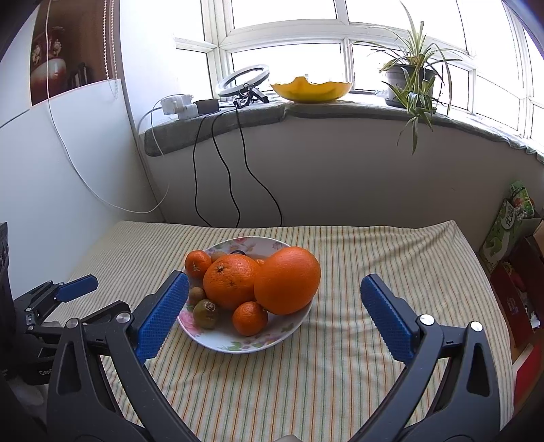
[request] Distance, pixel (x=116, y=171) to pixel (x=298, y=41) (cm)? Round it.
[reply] about 106 centimetres
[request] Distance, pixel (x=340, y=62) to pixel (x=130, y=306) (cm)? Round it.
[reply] about 132 centimetres
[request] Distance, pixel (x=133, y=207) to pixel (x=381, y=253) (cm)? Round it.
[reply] about 65 centimetres
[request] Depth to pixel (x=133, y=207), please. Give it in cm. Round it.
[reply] about 54 centimetres
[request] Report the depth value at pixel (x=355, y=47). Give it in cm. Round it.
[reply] about 81 centimetres
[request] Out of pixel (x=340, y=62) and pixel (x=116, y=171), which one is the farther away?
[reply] pixel (x=340, y=62)
